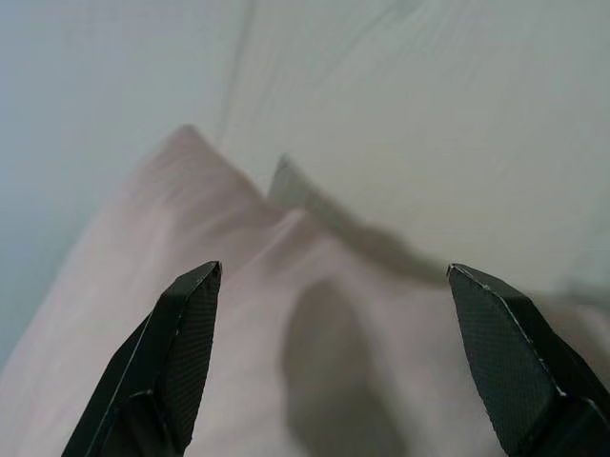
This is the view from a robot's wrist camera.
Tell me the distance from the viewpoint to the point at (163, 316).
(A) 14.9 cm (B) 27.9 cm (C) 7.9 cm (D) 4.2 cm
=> C
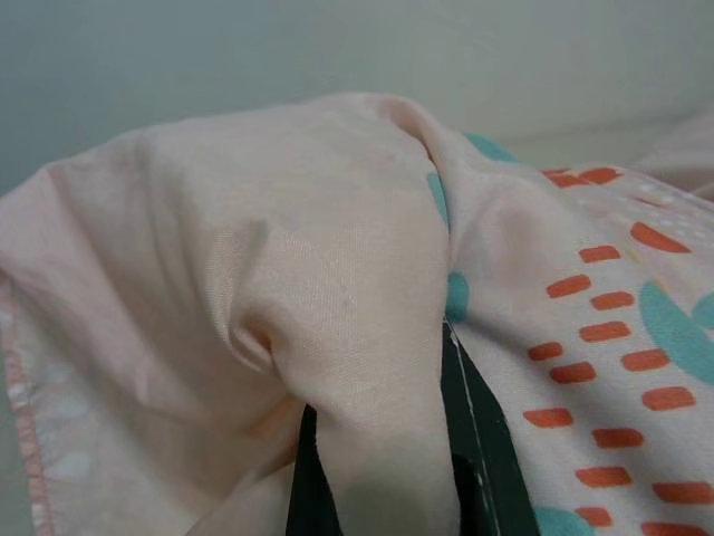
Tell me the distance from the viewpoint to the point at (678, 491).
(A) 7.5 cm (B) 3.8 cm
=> A
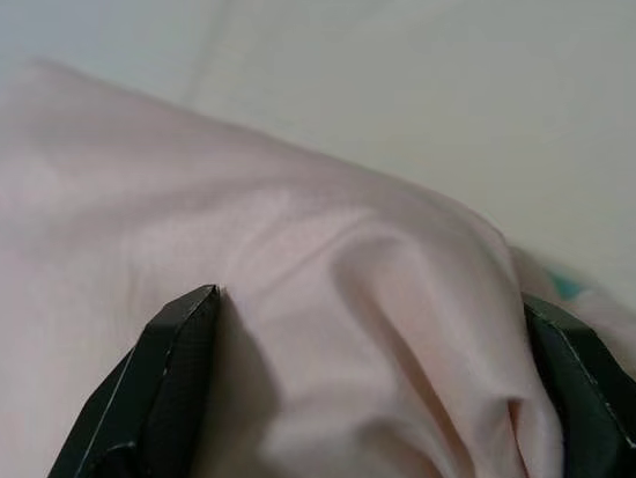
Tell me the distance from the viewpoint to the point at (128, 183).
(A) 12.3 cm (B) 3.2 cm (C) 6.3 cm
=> A
